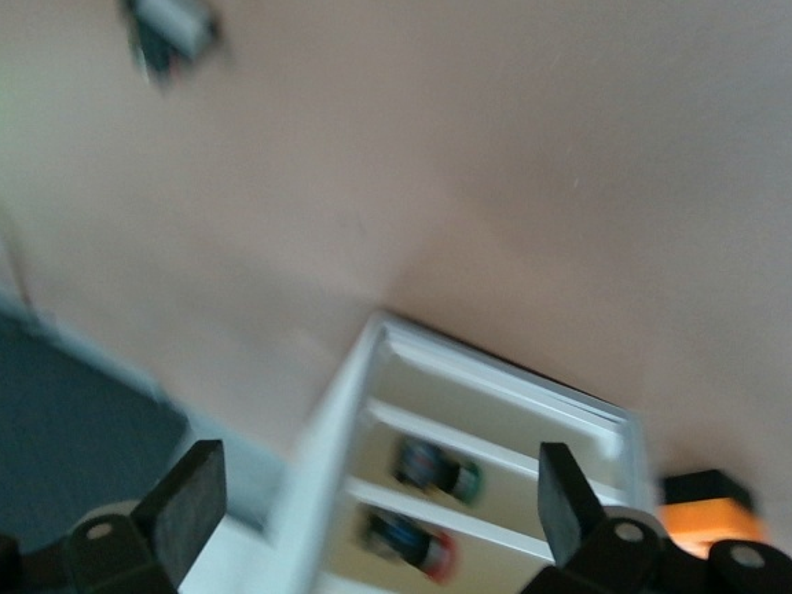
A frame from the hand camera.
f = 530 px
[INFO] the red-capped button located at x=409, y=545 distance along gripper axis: 24.1 cm
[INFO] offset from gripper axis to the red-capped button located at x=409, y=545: right: 0.5 cm and down: 17.8 cm
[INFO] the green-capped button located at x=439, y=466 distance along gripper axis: 30.0 cm
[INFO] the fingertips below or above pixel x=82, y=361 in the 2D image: below
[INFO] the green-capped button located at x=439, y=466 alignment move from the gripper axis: right: 3.1 cm and down: 14.1 cm
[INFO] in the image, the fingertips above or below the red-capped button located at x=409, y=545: above
